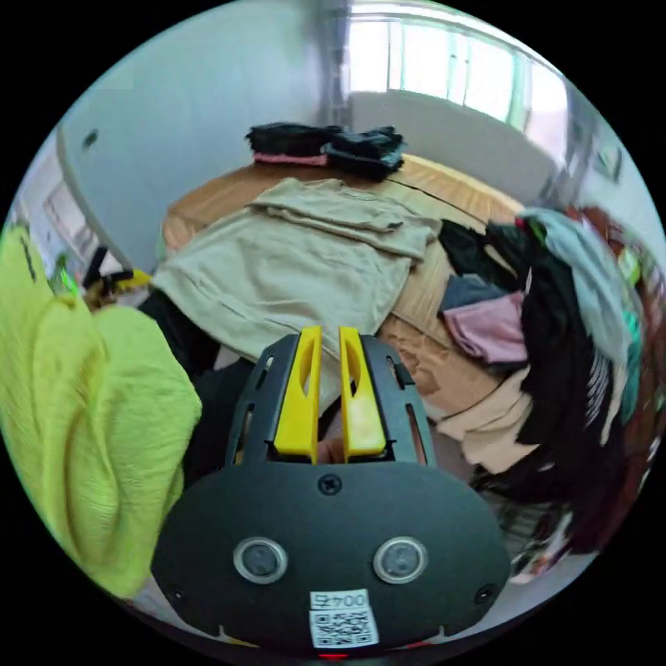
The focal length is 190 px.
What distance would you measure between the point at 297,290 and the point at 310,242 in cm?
13.9

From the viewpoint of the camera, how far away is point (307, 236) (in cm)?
40.7

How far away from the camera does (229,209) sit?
1.646ft

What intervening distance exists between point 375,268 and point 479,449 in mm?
440

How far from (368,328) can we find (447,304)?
0.17 metres

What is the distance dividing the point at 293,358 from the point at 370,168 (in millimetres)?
839

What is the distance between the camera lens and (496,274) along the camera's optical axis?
38.0 centimetres

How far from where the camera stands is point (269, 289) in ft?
1.13

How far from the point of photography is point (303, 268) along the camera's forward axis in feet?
1.18

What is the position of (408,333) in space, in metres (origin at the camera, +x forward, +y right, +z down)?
(0.323, 0.128, -0.011)

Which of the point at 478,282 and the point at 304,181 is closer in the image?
the point at 478,282

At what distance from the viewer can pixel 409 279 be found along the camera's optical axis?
364 mm

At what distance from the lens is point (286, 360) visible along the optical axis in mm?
92

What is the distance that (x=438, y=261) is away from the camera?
1.307 ft

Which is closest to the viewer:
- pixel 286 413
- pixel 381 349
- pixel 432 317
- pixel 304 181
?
pixel 286 413

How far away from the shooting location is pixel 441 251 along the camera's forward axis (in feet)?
1.37

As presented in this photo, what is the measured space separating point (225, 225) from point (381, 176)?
1.983ft

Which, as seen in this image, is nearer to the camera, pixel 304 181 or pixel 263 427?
pixel 263 427

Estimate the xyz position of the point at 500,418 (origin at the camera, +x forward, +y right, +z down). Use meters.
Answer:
(0.272, 0.319, 0.152)

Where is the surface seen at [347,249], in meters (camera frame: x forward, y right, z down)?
(0.386, 0.029, -0.191)

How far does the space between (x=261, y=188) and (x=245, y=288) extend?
1.712 ft

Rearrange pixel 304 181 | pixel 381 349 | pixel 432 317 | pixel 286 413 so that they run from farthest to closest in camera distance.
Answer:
pixel 304 181, pixel 432 317, pixel 381 349, pixel 286 413
